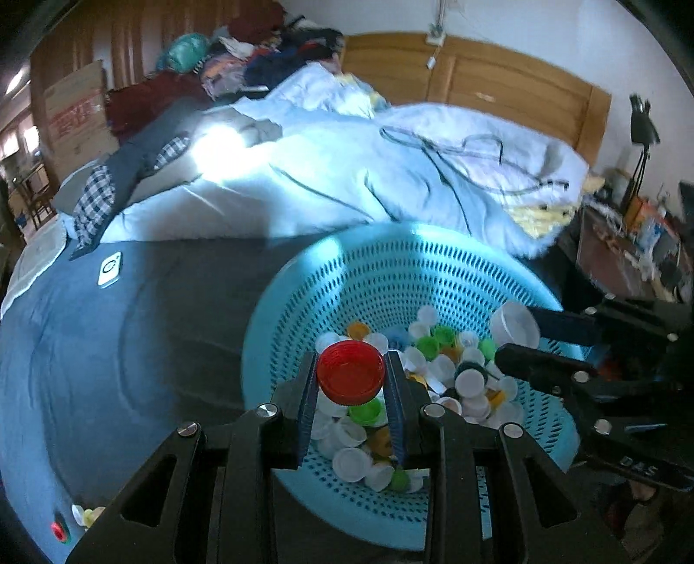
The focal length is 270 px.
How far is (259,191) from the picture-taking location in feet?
1.72

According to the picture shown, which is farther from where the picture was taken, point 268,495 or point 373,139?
point 373,139

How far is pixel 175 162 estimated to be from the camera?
0.58 metres

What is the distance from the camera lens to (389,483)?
21.4 cm

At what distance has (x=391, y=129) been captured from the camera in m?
0.58

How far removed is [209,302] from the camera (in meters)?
0.38

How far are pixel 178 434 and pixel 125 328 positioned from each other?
41.9 cm

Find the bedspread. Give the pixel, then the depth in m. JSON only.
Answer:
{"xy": [130, 347], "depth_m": 0.308}

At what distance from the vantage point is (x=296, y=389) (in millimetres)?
93

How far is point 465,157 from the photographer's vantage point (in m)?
0.57

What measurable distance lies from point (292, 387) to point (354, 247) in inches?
9.84

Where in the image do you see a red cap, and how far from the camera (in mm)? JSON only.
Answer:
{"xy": [350, 376], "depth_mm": 112}

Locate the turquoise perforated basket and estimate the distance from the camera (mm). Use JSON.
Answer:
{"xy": [381, 278], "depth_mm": 366}

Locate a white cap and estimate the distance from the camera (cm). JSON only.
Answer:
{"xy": [514, 324], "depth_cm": 11.9}

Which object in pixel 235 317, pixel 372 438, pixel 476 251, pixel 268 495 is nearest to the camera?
pixel 268 495

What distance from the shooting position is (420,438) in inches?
2.80

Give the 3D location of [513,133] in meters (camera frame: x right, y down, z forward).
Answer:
(0.538, -0.519, 0.626)

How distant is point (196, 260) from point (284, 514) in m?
0.45

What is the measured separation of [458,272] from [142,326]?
0.50m

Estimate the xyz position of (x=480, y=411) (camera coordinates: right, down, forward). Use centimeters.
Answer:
(14.2, 12.6, 24.2)

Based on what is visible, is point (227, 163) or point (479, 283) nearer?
point (479, 283)
